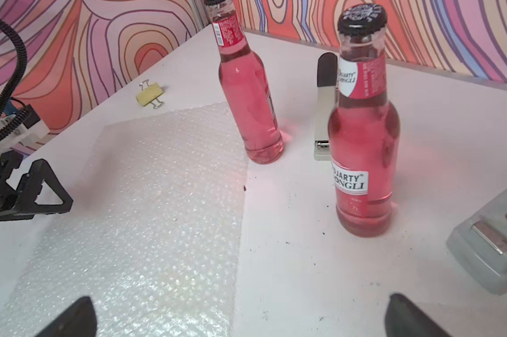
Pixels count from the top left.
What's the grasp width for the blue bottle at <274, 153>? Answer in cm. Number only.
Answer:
No blue bottle in view.
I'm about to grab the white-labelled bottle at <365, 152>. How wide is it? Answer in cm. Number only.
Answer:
5.2
